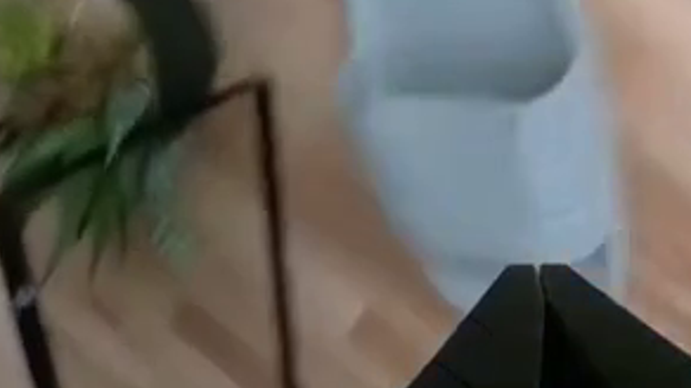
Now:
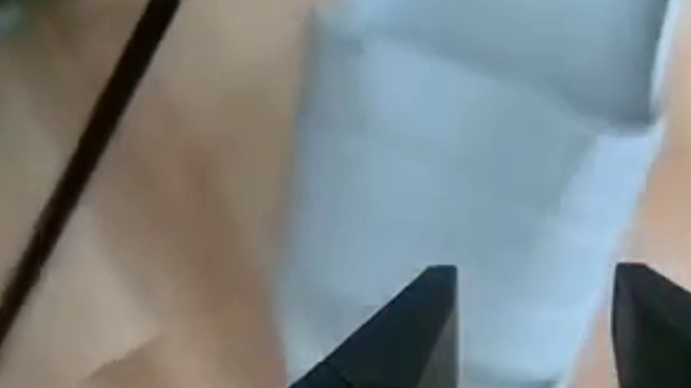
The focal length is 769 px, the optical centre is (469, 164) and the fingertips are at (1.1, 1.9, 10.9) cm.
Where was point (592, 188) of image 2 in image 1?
[540, 139]
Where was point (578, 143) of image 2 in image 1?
[512, 119]
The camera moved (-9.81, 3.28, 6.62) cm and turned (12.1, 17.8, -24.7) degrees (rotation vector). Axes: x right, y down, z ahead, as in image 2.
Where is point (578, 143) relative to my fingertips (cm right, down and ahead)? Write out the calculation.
Match in image 1: (512, 119)
Lens distortion: small
Corrected for the turn = (512, 119) rotated by (-12.1, -17.8, 24.7) degrees = (254, 250)
Parallax in x = 254 - 578 = -324 px
Pixels from centre = 254 - 469 = -215 px
Depth = (focal length * move right - pixels from centre * move ahead) / parallax = (769 * (-9.81) - (-215) * 6.62) / (-324) = (-7543.89 - (-1423.3)) / (-324) = -6120.59 / (-324) = 18.9 cm
Right of the camera = (x - centre x) * depth / focal length = (578 - 469) * 18.9 / 769 = 2.7 cm
Down from the camera = (y - centre y) * depth / focal length = (143 - 164) * 18.9 / 769 = -0.5 cm
From the fingertips = (right, down, depth) - fingertips = (2.7, -0.5, 18.9) - (1.1, 1.9, 10.9) = (1.6, -2.4, 8.0) cm
Would the fingertips close on that exact spot? no
